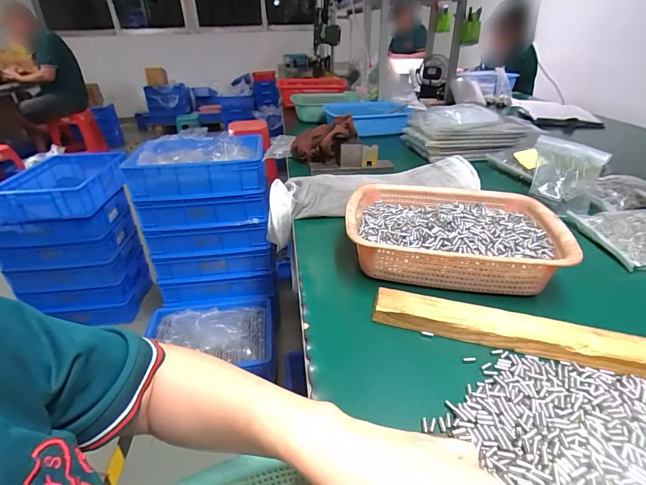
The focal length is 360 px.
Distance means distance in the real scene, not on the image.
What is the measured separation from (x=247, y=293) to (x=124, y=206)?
0.57m

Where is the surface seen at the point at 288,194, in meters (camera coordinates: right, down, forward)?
(-0.061, -0.086, 0.638)

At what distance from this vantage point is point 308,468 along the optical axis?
0.22 meters

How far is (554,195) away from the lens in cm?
66.2

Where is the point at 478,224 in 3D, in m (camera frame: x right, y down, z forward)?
(0.212, -0.025, 0.485)

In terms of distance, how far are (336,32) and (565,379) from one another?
1732 mm

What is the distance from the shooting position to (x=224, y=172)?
986 millimetres

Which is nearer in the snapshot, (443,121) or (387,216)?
(387,216)

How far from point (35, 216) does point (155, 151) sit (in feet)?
1.35

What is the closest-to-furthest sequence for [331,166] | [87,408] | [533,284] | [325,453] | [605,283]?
[325,453] → [87,408] → [533,284] → [605,283] → [331,166]

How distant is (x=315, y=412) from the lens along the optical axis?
0.25 meters

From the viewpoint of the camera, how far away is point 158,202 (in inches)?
39.49

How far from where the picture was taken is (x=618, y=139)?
3.487 ft

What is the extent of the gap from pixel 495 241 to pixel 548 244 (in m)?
0.07

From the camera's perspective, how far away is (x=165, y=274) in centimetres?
114.7

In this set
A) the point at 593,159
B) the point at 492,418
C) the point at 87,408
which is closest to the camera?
the point at 87,408

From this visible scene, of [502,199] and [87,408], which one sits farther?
[502,199]

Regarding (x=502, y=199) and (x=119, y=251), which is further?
(x=119, y=251)

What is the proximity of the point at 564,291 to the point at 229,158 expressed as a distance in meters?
0.85

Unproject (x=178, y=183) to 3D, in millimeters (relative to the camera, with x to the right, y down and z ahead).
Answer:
(-401, -164, 987)

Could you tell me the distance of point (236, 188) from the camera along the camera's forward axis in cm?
102.0

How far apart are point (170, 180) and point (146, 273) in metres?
0.79

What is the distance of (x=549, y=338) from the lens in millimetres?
366
